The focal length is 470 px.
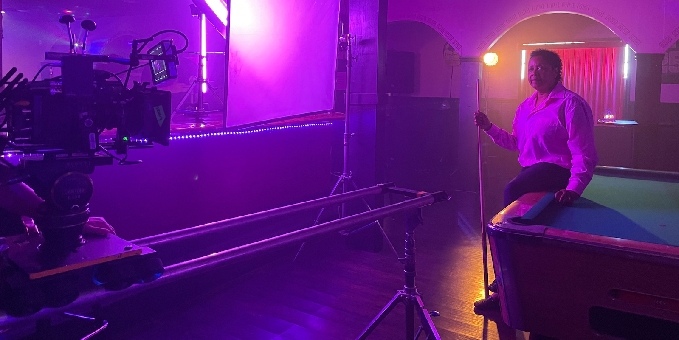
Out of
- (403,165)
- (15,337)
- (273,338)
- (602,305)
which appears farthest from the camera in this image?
(403,165)

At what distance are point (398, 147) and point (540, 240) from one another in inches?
247

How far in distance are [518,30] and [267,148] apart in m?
5.99

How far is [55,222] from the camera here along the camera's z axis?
3.14 feet

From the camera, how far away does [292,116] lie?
149 inches

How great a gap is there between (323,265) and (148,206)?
4.86 feet

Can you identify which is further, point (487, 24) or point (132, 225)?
point (487, 24)

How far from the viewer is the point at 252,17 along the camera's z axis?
123 inches

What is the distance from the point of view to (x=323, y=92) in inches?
166

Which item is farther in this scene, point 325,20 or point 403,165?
point 403,165

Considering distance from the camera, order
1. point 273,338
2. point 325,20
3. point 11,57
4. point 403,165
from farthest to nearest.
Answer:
point 403,165 → point 11,57 → point 325,20 → point 273,338

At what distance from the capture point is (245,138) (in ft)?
12.6

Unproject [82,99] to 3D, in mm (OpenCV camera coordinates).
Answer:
(-559, -153, 1020)

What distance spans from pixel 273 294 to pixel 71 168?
2416 millimetres

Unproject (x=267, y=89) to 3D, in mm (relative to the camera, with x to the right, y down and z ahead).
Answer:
(-524, -589, 3426)

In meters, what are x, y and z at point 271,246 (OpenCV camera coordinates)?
(-0.19, 0.21, 1.29)

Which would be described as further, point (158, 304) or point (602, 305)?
point (158, 304)

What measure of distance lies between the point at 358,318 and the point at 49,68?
3.89 meters

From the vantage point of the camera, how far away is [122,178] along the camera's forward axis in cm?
285

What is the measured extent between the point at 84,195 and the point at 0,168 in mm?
171

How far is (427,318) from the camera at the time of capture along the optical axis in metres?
2.04

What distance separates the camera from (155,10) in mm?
7648

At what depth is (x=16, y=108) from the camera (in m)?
0.99
